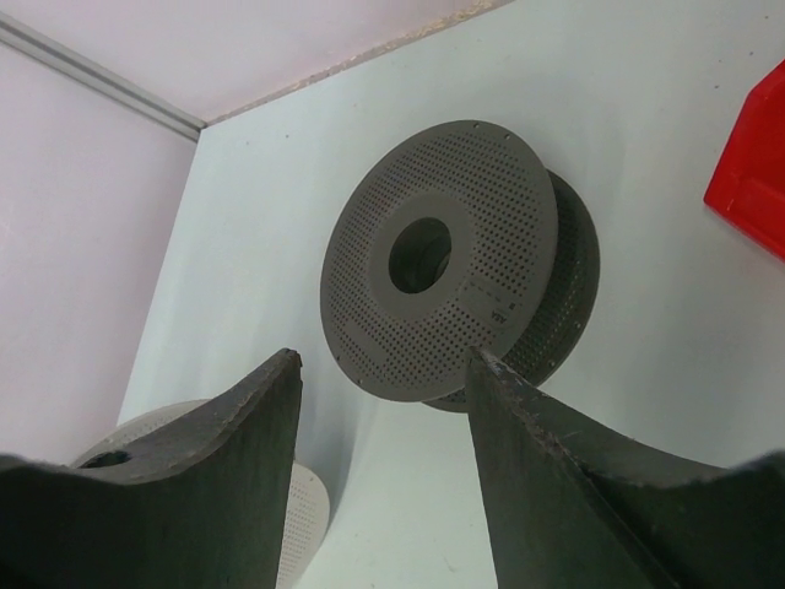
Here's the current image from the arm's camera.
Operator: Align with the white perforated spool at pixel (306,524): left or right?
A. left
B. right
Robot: A
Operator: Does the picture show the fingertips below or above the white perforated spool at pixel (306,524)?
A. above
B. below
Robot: A
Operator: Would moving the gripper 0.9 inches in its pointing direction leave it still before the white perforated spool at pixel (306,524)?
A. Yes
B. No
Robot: A
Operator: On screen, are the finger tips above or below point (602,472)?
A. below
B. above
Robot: B
